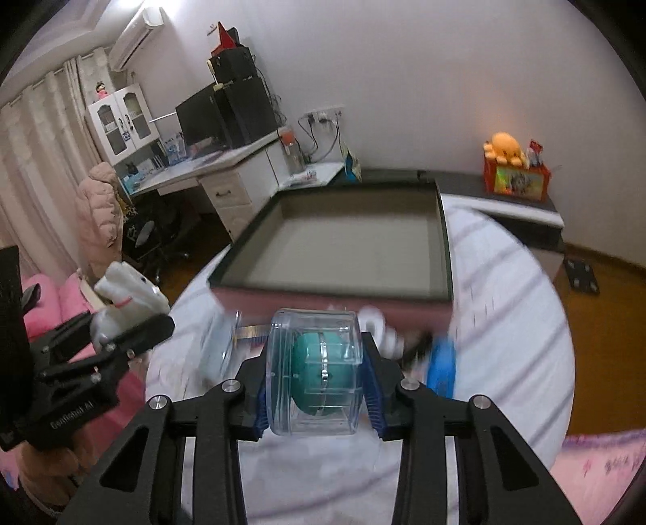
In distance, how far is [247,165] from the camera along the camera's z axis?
1104 mm

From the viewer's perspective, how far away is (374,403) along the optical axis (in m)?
0.08

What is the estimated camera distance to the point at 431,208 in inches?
13.91

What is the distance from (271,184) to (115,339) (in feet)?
4.29

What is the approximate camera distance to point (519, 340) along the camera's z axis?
0.603 feet

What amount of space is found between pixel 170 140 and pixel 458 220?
2.40 meters

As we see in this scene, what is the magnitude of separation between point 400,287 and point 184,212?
2562 mm

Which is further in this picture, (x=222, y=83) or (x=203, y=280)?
(x=222, y=83)

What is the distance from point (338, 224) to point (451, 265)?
8.65 inches

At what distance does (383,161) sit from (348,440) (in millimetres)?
1366

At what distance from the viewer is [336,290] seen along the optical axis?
227mm

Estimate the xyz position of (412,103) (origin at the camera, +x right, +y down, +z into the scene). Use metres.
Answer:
(0.465, -0.856, 0.940)

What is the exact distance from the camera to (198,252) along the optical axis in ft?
6.39

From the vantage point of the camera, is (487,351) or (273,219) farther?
(273,219)

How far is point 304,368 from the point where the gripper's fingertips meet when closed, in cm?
4.0

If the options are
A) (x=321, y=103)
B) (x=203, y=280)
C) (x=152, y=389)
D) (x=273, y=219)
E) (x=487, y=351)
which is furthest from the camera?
(x=321, y=103)

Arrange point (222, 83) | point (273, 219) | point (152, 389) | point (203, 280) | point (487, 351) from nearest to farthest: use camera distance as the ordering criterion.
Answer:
point (487, 351) < point (152, 389) < point (203, 280) < point (273, 219) < point (222, 83)

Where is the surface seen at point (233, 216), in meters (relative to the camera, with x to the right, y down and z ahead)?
(-0.466, -0.335, 1.289)

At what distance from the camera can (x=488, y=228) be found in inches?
11.92

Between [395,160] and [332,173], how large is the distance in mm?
363

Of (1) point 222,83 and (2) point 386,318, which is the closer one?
(2) point 386,318

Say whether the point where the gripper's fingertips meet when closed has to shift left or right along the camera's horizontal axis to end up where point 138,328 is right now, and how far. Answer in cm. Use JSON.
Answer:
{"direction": "left", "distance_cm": 10.8}

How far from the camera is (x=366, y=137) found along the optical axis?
3.890 ft

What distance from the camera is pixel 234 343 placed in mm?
247

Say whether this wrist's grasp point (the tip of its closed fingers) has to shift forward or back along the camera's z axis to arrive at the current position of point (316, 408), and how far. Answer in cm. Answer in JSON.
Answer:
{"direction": "back", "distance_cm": 3.9}

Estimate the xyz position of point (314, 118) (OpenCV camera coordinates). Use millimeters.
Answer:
(-18, -899, 1211)

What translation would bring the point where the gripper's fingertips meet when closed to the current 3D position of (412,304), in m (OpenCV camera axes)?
(0.079, -0.013, 0.072)
